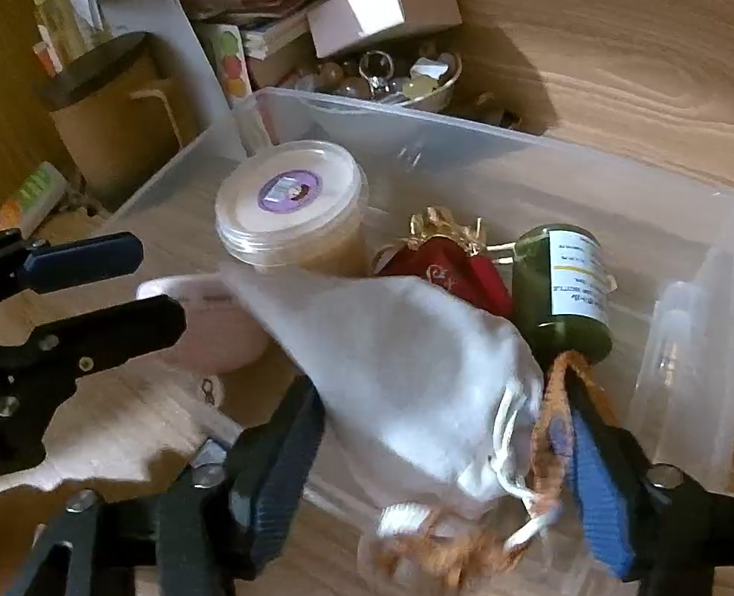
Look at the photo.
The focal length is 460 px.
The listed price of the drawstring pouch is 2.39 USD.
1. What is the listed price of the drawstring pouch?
2.39 USD
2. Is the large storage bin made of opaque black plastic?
No, it is clear plastic.
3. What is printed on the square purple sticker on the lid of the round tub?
The sticker is round, not square.
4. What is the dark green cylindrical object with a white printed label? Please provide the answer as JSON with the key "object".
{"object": "jar"}
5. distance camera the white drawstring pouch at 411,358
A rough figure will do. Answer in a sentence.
It's roughly 13 centimeters from the lens.
